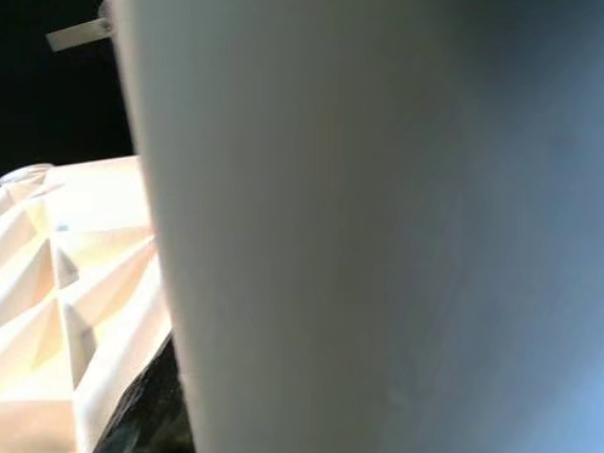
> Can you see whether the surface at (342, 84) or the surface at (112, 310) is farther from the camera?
Looks like the surface at (112, 310).
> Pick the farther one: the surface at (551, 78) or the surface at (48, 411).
Looks like the surface at (48, 411).
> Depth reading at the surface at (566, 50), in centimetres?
About 4.3 centimetres.
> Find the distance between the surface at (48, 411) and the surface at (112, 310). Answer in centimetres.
I'd say 7.7 centimetres.
